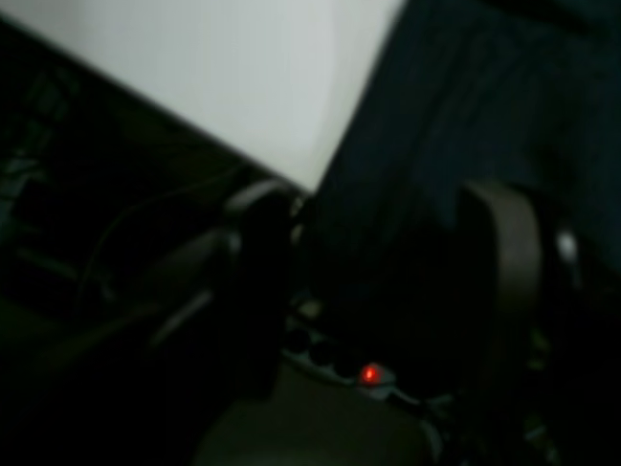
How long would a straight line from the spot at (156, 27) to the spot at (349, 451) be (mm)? 817 mm
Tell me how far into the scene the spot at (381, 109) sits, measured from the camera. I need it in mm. 121 mm
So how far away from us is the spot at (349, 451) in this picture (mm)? 833 mm
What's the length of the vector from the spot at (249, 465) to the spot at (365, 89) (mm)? 837 mm
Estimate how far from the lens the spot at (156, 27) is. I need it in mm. 129 mm
